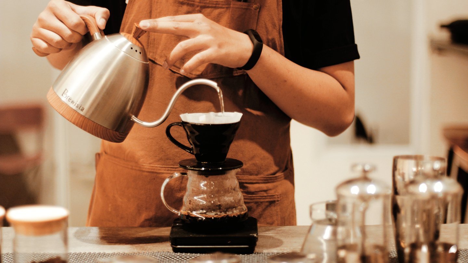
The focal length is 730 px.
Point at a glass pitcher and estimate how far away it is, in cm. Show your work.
Location: (209, 197)
Opposite edges: (161, 187), (244, 204)
Apparent size = sqrt((244 - 161)^2 + (204 - 187)^2) = 85 px
True size: about 13.1 cm
Depth = focal length * true size / apparent size = 730 * 13.1 / 85 = 112.5 cm
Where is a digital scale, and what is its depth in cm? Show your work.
Location: (214, 237)
Opposite edges: (169, 238), (257, 237)
Apparent size = sqrt((257 - 169)^2 + (238 - 237)^2) = 88 px
True size: about 13.3 cm
Depth = focal length * true size / apparent size = 730 * 13.3 / 88 = 110.3 cm
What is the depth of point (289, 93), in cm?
130.2
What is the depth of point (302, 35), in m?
1.38
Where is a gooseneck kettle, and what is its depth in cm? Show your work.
Location: (107, 85)
Opposite edges: (47, 99), (214, 82)
Apparent size = sqrt((214 - 47)^2 + (99 - 82)^2) = 168 px
True size: about 25.8 cm
Depth = focal length * true size / apparent size = 730 * 25.8 / 168 = 112.1 cm
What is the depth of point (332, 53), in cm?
134.2
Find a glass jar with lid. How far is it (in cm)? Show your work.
Location: (363, 218)
Opposite edges: (362, 262), (364, 164)
Apparent size = sqrt((364 - 362)^2 + (262 - 164)^2) = 98 px
True size: about 12.3 cm
Depth = focal length * true size / apparent size = 730 * 12.3 / 98 = 91.6 cm
